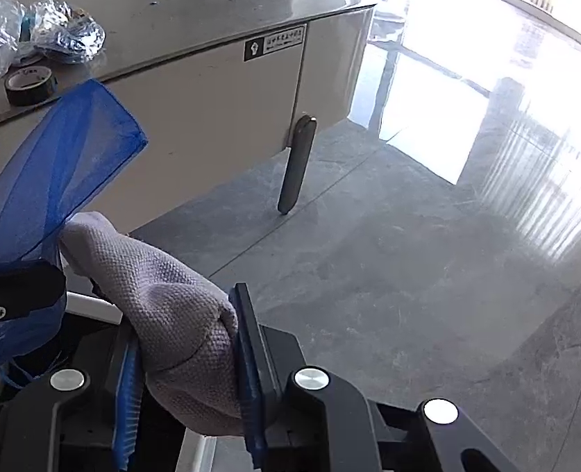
When you look at this photo, can you tell me which of the two, point x=265, y=81 or point x=65, y=56, is positioned farther away from the camera that took it? Answer: point x=265, y=81
How far is point x=416, y=424 from me, looking through this camera (inches)? Answer: 3.1 inches
Estimate, in the real 3D scene, the distance from point x=396, y=153 to point x=416, y=424. In inches, please. Answer: 41.5 inches
What's the depth of point x=415, y=324 in this frame (inches)? Answer: 28.6 inches
Could you tell me how far apart point x=265, y=81 and point x=415, y=324 really are (inches)? Answer: 18.8 inches
Point x=253, y=83 or point x=396, y=153, farther from camera? Answer: point x=396, y=153
Checking: how far is point x=393, y=390 from point x=253, y=83 (inches)? Answer: 19.8 inches
Estimate the camera's range to point x=393, y=390. In inches, please. Answer: 25.1 inches
